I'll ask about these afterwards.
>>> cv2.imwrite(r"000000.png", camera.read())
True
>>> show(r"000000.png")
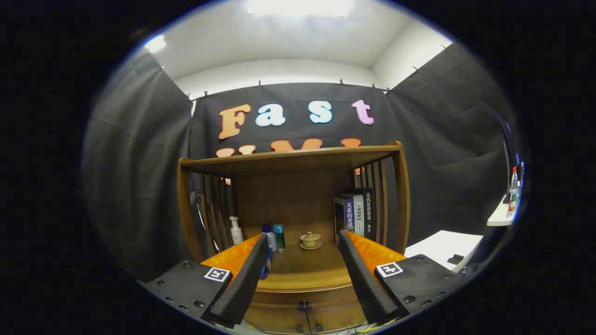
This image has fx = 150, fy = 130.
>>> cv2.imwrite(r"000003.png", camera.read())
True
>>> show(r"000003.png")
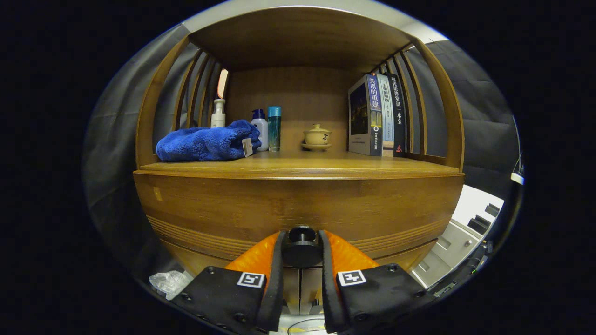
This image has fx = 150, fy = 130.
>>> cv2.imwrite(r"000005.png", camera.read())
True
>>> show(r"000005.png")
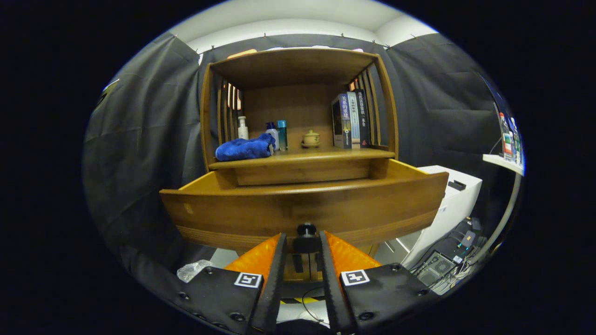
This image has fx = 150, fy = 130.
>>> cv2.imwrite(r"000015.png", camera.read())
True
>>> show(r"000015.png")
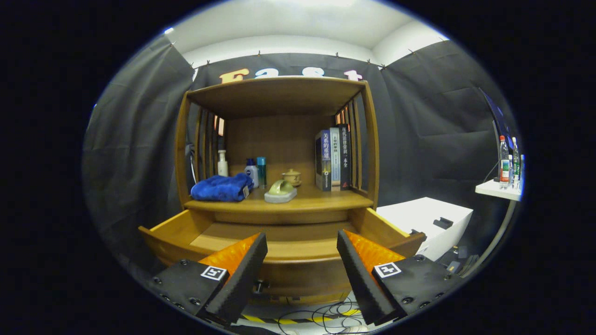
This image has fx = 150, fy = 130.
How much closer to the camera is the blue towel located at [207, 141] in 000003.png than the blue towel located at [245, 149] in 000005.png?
23.7 centimetres
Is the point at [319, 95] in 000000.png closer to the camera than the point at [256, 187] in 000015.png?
no
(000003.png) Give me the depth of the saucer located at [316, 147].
42.4 centimetres
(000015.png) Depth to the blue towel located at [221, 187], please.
39.7 centimetres
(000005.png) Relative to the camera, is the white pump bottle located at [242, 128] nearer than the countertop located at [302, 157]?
no
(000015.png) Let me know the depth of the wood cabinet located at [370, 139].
38.0 centimetres
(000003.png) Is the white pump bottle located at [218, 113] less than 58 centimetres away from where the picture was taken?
yes
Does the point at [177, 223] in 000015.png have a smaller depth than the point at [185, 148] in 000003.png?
no
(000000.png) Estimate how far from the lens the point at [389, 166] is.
102.1 centimetres
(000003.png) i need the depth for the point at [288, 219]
15.3 centimetres
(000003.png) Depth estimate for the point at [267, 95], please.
46.5 centimetres
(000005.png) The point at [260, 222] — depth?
16.8 centimetres
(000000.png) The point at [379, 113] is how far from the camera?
115.1 centimetres
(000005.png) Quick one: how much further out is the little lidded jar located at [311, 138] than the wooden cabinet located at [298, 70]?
17.4 centimetres
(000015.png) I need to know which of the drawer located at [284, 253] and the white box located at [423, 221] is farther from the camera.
the white box
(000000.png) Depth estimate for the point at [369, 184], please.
49.8 centimetres
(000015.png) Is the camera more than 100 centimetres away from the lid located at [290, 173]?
no
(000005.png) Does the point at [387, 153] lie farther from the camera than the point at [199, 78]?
no
